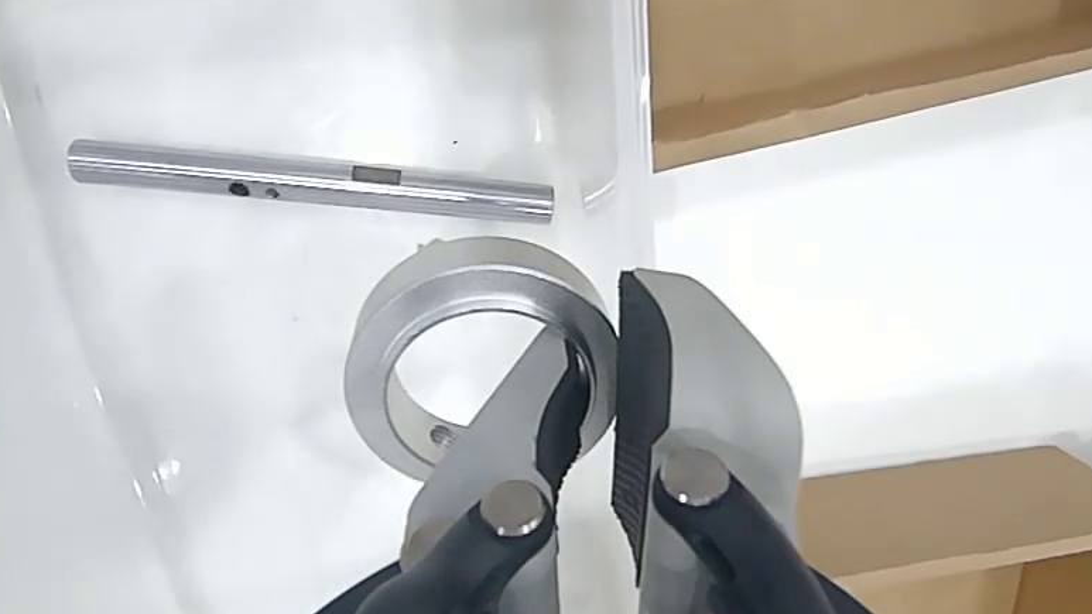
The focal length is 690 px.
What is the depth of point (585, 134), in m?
0.24
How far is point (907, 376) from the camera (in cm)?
31.0
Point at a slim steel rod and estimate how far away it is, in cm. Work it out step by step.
Position in the image: (298, 187)
Edges: (66, 158), (553, 202)
Apparent size = √((553 − 66)² + (202 − 158)²) = 489 px
True size ≈ 16.1 cm
Depth = focal length × true size ÷ apparent size = 690 × 16.1 ÷ 489 = 22.7 cm
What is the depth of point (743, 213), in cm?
27.4
